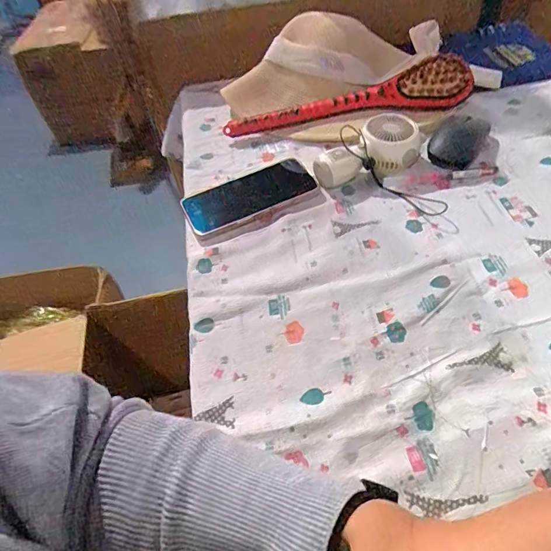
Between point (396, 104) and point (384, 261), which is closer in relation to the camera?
point (384, 261)

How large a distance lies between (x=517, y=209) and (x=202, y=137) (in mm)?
418

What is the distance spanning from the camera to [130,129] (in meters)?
1.508

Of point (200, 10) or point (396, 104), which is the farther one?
point (200, 10)

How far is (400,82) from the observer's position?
0.575 meters

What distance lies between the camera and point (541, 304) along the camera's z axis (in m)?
0.384

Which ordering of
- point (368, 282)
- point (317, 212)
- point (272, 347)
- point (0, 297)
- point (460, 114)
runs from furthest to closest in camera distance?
point (0, 297), point (460, 114), point (317, 212), point (368, 282), point (272, 347)

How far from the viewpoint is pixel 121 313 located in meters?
0.864

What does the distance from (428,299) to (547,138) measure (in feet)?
1.028

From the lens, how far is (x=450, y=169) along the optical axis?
507mm

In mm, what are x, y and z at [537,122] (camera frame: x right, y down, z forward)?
(343, -200, 563)

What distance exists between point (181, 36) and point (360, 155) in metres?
0.433

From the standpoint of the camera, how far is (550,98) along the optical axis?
0.602 meters

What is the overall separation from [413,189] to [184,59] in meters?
0.550

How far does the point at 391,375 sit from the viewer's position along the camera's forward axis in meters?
0.350

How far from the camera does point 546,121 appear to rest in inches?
22.25

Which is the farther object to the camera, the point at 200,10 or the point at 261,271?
the point at 200,10

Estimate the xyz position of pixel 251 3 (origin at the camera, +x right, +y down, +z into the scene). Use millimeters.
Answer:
(-41, -455, 720)

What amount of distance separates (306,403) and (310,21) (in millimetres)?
568

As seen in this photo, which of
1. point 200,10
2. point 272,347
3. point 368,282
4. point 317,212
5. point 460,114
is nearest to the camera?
point 272,347

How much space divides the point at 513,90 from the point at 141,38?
593 millimetres

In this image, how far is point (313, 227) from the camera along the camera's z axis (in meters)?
0.475

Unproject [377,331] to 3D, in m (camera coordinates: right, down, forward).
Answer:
(0.090, 0.050, 0.380)
